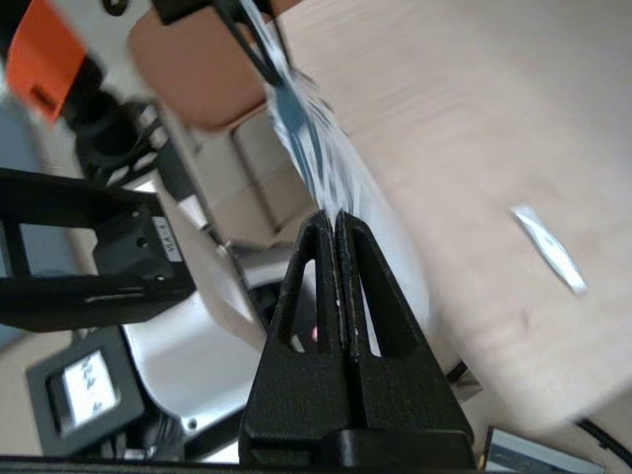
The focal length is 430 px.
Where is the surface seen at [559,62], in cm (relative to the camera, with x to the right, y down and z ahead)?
(21.9, -15.7, 38.8)

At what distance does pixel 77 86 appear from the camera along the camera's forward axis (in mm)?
499

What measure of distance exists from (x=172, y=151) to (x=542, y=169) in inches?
19.46

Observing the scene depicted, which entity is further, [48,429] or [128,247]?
[48,429]

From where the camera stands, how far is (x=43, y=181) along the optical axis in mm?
249

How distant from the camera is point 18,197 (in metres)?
0.25

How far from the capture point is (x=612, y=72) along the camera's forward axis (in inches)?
14.80

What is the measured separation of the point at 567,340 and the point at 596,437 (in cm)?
82.0

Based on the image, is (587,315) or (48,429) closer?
(587,315)

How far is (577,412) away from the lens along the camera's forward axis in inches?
11.50

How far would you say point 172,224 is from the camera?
0.32 metres

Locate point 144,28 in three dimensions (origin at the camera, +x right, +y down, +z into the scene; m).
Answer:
(-0.406, -0.493, 0.975)

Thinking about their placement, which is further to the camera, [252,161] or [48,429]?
[252,161]

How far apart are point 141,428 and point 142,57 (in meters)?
0.80

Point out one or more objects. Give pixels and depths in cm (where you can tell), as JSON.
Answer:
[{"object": "tube", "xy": [551, 249], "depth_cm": 33.1}, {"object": "bag", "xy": [320, 164]}]

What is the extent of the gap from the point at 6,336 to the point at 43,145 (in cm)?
74.4

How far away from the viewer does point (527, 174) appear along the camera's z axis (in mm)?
358

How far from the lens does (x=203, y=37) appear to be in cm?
90.7
